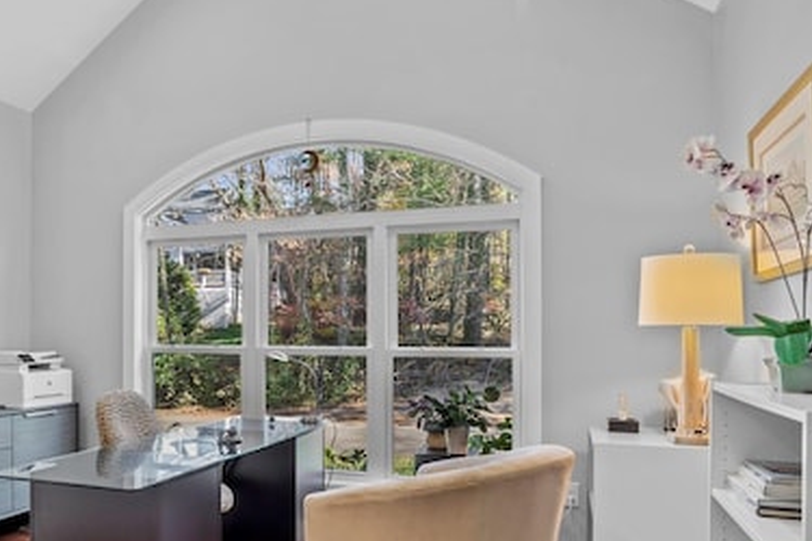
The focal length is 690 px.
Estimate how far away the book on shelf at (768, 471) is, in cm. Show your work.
Endpoints: (742, 466), (801, 469)
Physical size: about 13.8 cm
Size in pixels = sqrt((801 - 742)^2 + (469 - 466)^2) = 59 px
Distance = focal length * physical size / size in pixels = 690 * 13.8 / 59 = 161.4 cm
